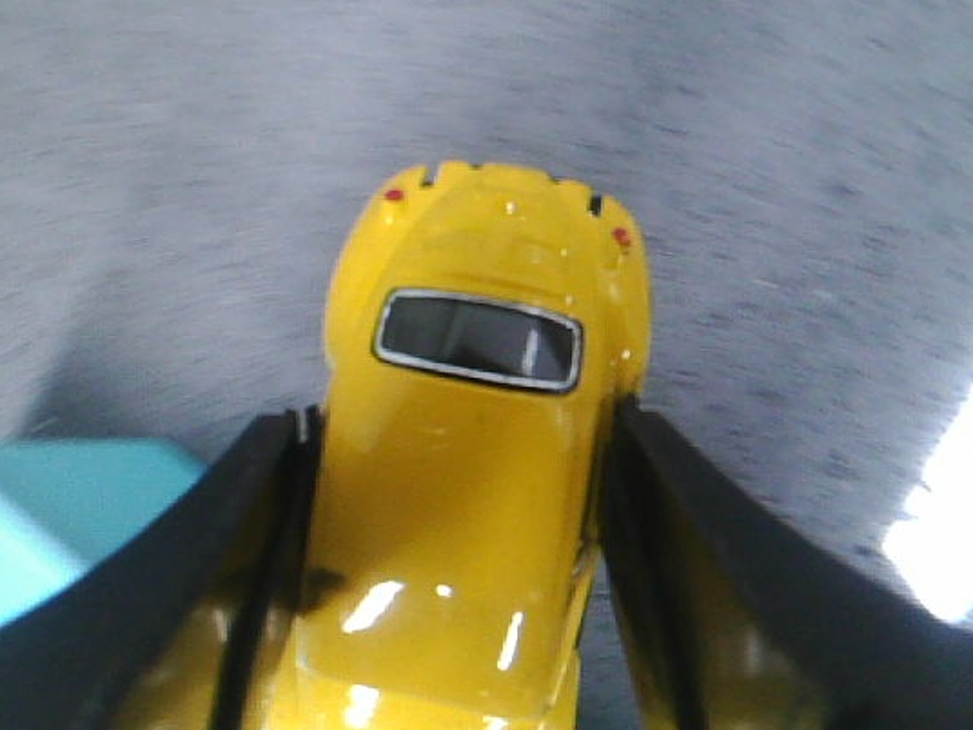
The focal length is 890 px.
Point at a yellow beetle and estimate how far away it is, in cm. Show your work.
Position in the image: (487, 315)
Opposite edges: (326, 441), (594, 490)
Size in the image = √((594 - 326)² + (490 - 441)²) = 272 px
Real size ≈ 3.5 cm
Distance from the camera = focal length × real size / size in the image = 890 × 3.5 / 272 = 11.5 cm
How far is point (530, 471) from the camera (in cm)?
10.8
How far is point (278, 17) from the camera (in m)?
0.329
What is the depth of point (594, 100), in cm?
28.8
